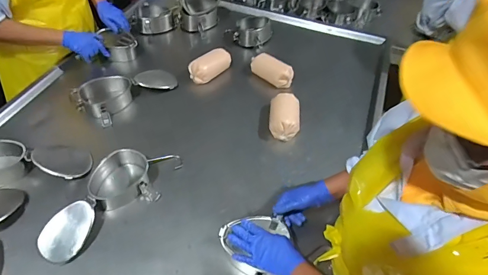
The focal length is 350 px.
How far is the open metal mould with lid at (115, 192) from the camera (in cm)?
89.9
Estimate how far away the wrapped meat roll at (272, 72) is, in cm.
125.8
